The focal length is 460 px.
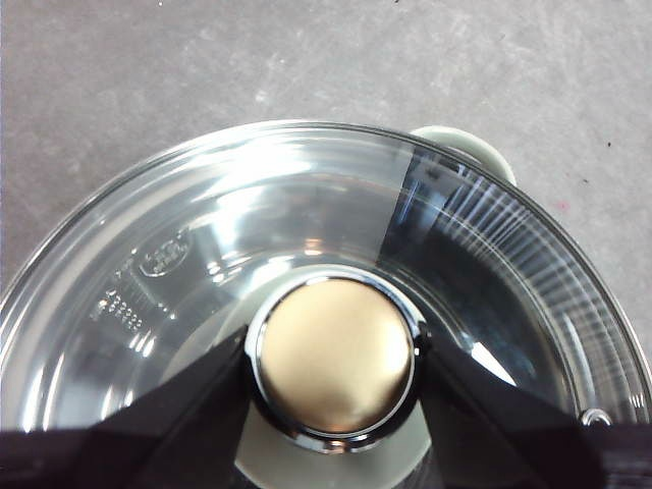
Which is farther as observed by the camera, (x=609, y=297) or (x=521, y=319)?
(x=521, y=319)

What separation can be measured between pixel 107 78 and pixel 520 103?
0.36 meters

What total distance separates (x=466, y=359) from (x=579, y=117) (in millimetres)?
405

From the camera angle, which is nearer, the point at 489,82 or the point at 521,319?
the point at 521,319

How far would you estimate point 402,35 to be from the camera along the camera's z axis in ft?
1.48

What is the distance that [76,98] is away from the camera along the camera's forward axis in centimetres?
37.8

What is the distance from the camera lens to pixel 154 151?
363mm

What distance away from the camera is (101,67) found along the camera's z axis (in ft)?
1.29

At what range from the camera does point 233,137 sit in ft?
0.70

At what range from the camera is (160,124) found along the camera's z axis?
1.231 feet

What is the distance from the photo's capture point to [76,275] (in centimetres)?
18.3

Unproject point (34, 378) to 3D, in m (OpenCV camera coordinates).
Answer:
(-0.108, 0.048, 0.168)

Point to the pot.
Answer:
[464, 148]

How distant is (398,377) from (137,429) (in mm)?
55

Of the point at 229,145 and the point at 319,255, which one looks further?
the point at 319,255

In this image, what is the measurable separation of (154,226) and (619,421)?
0.20 meters

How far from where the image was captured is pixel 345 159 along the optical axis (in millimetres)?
225

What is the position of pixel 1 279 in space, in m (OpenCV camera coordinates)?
(-0.222, 0.023, 0.310)
